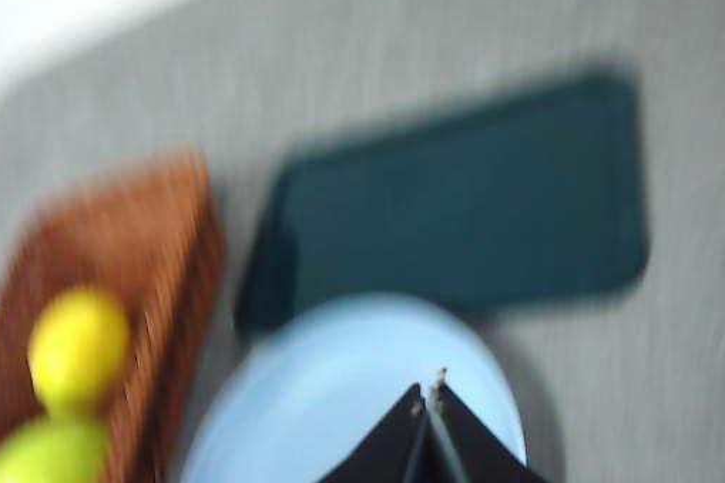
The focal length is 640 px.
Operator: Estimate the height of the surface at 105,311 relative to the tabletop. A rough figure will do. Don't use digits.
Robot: Five centimetres.
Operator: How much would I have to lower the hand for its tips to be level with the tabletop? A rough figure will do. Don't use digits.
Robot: Eighteen centimetres.
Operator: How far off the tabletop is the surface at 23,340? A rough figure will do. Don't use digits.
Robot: Four centimetres.
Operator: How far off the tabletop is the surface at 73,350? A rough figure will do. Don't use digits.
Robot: Six centimetres.
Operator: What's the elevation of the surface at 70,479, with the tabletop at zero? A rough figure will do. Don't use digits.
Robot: Six centimetres.
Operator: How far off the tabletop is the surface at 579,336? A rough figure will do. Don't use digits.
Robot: Zero centimetres.
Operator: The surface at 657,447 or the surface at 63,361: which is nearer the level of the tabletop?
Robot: The surface at 657,447.
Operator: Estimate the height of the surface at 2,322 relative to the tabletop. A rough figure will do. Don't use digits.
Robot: Five centimetres.
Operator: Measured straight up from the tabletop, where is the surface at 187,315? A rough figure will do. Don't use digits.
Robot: Three centimetres.
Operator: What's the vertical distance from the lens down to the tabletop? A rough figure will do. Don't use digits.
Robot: Twenty-nine centimetres.
